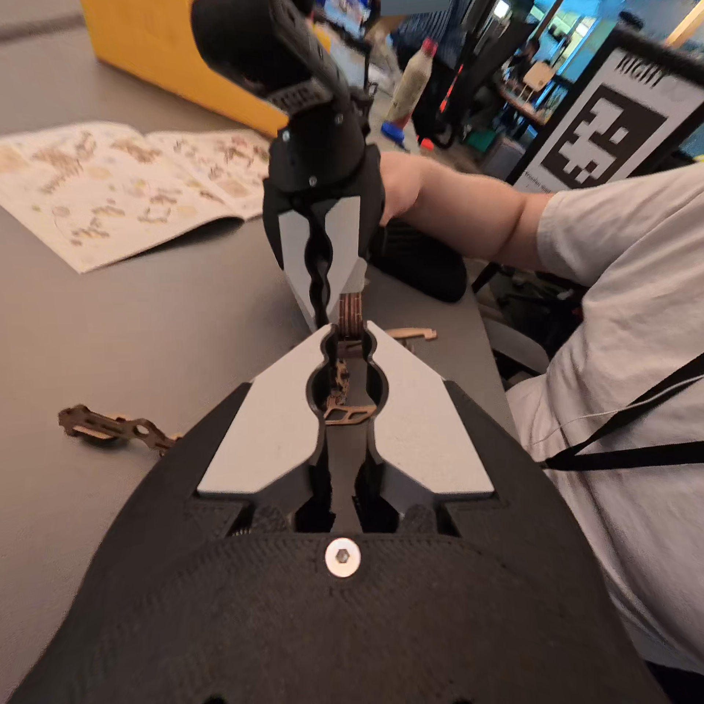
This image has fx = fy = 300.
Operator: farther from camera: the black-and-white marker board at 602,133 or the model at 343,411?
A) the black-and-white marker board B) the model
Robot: A)
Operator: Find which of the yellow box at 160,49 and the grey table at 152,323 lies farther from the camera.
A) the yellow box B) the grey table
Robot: A)
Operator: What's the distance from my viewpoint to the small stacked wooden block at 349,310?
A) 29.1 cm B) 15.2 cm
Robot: B)
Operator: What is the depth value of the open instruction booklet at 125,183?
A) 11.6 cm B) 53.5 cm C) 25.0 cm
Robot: C)
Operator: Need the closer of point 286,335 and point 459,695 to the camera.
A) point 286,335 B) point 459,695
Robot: B)
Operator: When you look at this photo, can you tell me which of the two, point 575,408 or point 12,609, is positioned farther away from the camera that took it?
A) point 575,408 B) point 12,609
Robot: A)
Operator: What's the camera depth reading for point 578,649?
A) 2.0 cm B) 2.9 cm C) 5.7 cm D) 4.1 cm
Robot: D)
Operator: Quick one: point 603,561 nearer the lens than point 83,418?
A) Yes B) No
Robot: B)
